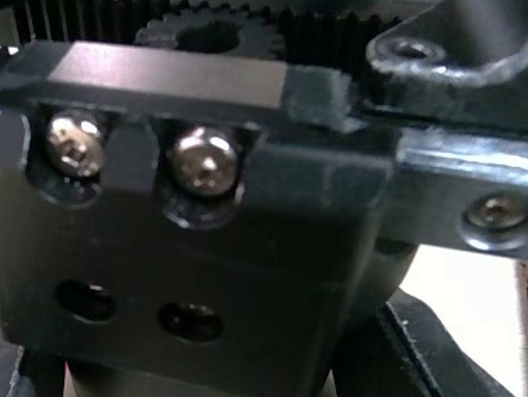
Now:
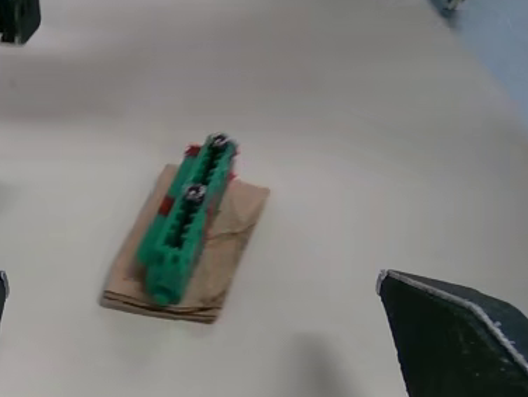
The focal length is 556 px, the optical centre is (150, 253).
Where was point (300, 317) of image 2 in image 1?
out of view
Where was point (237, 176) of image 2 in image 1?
out of view
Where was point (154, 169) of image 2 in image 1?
hidden
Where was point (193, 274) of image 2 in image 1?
out of view
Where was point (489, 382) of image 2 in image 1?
on the gripper
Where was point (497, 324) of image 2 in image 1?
on the gripper
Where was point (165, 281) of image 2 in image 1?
out of view
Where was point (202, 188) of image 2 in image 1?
out of view
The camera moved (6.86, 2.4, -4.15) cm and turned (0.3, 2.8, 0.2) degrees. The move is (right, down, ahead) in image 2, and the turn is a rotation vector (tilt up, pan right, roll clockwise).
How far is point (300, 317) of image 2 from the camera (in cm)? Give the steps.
In image 1: out of view, so can't triangulate
Depth by eye ≈ 12.5 cm
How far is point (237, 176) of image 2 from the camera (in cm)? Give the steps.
In image 1: out of view, so can't triangulate
Depth by eye ≈ 15.9 cm
